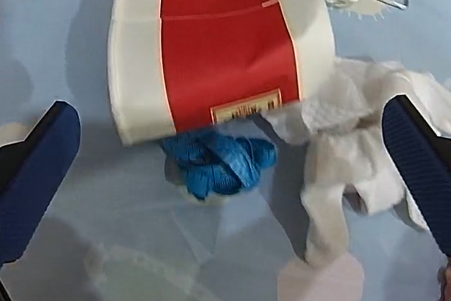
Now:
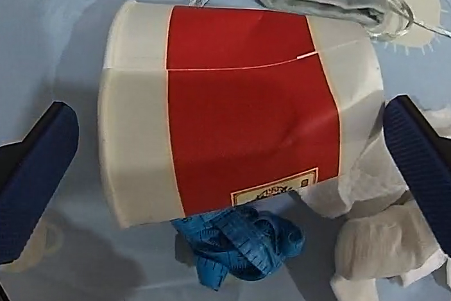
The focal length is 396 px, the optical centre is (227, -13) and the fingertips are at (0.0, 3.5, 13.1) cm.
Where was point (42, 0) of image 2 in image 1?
out of view
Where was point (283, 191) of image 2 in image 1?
[254, 112]
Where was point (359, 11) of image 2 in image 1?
out of view
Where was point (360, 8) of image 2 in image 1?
out of view
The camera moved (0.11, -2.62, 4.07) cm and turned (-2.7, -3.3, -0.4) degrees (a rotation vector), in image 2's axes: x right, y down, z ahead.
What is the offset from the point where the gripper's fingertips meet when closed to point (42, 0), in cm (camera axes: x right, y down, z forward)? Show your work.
In image 1: out of view, so can't triangulate
Depth by eye ≈ 16.6 cm
Right of the camera ≈ -8.5 cm
Down from the camera ≈ 0.6 cm
From the fingertips = (right, down, depth) - fingertips = (-8.5, 0.6, 16.6) - (0.0, 3.5, 13.1) = (-8.5, -2.9, 3.5) cm
Between the fingers? no
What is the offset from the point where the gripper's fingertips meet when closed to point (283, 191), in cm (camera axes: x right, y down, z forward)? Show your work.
In image 1: (254, 112)
Lens distortion: too large to triangulate
Depth by eye ≈ 10.4 cm
Right of the camera ≈ 1.6 cm
Down from the camera ≈ 6.0 cm
From the fingertips = (right, down, depth) - fingertips = (1.6, 6.0, 10.4) - (0.0, 3.5, 13.1) = (1.6, 2.5, -2.7) cm
Between the fingers? maybe
